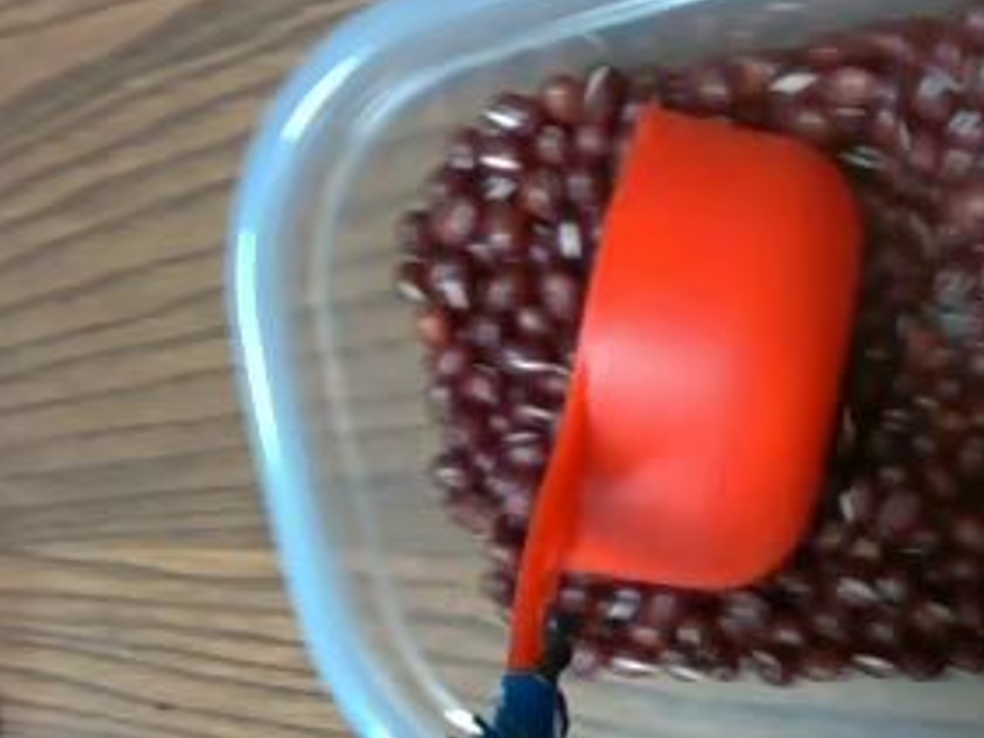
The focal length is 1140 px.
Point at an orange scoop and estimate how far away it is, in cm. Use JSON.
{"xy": [716, 327], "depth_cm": 13.5}
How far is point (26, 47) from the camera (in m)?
0.25
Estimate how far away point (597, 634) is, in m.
0.17
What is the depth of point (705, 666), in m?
0.17
